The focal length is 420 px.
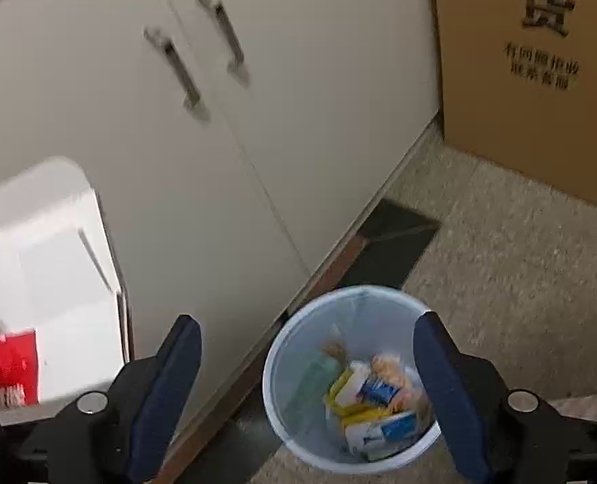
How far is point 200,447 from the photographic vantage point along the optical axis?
2.421ft

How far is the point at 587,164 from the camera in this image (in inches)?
28.13

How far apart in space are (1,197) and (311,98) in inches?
19.95

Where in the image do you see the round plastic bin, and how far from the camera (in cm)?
(352, 380), 67.6 cm

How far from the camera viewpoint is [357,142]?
720mm

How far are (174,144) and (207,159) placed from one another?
56 mm

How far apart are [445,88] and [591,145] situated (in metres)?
0.347

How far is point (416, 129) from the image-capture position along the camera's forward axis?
88.5 cm

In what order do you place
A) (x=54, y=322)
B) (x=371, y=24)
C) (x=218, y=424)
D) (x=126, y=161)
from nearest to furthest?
(x=54, y=322) → (x=126, y=161) → (x=371, y=24) → (x=218, y=424)

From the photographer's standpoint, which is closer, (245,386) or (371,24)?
(371,24)

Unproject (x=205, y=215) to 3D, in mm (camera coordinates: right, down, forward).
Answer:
(-117, -32, 517)

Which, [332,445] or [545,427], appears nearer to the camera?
[545,427]

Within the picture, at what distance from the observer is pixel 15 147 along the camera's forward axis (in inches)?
11.62

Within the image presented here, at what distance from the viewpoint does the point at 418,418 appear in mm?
615

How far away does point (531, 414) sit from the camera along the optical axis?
0.074 meters

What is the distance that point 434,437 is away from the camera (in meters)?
0.425

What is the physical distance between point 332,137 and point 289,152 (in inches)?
4.12

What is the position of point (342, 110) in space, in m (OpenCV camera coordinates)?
(0.071, -0.211, 0.646)
